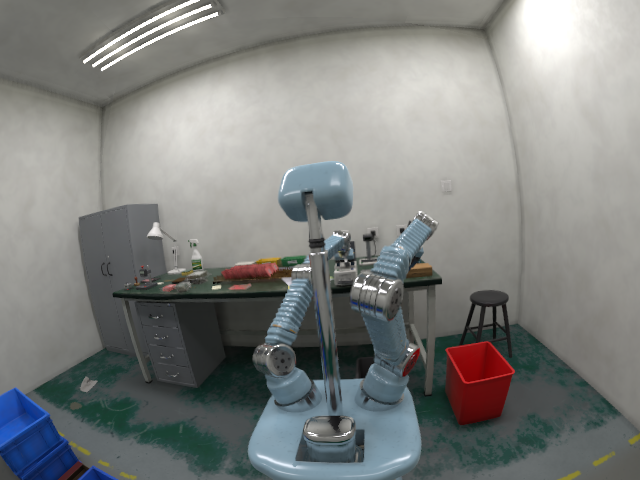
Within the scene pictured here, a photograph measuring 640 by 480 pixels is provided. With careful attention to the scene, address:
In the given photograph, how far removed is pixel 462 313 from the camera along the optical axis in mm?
2121

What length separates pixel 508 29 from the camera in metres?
1.43

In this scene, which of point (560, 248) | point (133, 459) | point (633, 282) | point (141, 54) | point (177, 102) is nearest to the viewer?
point (633, 282)

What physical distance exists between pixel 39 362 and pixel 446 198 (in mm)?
3746

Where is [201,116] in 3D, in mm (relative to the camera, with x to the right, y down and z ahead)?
(-1061, -1105, 2231)

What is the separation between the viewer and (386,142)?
2.06 metres

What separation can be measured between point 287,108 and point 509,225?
205.9cm

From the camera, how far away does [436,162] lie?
2.02 metres

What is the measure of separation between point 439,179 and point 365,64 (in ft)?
3.64

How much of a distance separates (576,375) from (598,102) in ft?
5.31

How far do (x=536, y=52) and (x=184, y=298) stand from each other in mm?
2799

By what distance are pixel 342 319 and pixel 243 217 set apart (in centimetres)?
116.7

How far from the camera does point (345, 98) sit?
205.4 cm

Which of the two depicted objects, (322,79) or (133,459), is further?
(322,79)

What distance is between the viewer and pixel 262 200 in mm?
2240

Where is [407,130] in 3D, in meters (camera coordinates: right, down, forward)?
(0.677, -0.848, 2.020)

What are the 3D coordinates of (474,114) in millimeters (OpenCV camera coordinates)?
(1255, -1019, 1920)

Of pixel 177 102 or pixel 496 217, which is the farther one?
pixel 177 102

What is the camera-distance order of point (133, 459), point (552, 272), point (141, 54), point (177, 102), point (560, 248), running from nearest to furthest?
point (133, 459)
point (560, 248)
point (552, 272)
point (141, 54)
point (177, 102)

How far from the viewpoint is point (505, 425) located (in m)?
1.01

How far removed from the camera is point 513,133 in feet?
6.11

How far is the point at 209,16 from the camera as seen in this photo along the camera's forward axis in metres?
1.47
